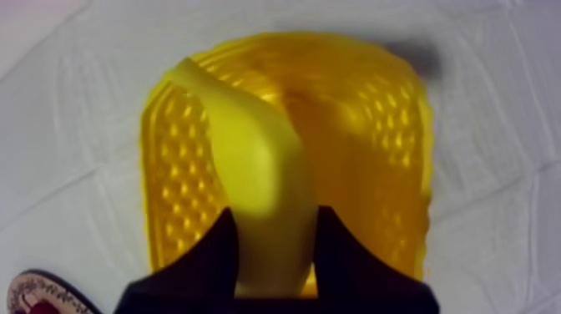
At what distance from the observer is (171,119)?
212 mm

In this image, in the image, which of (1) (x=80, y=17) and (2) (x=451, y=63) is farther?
(1) (x=80, y=17)

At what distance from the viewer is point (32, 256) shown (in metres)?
0.337

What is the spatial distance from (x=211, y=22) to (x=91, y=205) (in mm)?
240

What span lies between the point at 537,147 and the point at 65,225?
540mm

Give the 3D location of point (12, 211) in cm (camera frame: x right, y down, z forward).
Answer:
(-40.0, 7.7, 33.8)

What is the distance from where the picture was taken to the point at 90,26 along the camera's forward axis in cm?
30.7

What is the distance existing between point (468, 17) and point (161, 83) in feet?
0.923

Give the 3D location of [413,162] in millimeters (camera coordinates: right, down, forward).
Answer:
(83, 3, 206)

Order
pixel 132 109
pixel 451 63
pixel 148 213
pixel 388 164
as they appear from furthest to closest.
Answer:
pixel 132 109 → pixel 451 63 → pixel 388 164 → pixel 148 213

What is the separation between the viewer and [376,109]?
23.9 centimetres

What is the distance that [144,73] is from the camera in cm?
30.1

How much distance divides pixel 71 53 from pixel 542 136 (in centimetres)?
53.5

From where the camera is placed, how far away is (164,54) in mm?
298

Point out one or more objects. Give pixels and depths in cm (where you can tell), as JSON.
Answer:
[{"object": "basket", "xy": [379, 150], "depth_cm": 25.4}, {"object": "banana", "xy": [259, 176]}]

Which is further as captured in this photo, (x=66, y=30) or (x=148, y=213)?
(x=66, y=30)

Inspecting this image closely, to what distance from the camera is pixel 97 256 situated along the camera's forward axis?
321mm

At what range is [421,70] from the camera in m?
0.272
